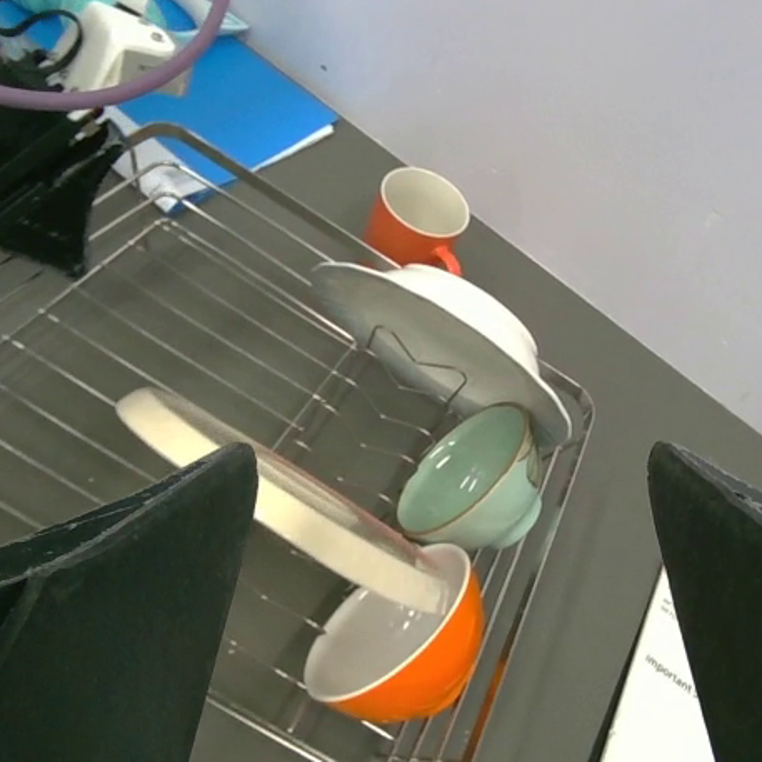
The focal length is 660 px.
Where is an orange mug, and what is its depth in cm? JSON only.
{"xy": [407, 204], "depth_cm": 60.5}
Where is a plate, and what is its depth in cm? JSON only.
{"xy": [337, 544], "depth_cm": 29.4}
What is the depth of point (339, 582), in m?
0.466
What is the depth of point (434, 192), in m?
0.601
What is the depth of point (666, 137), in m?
0.605
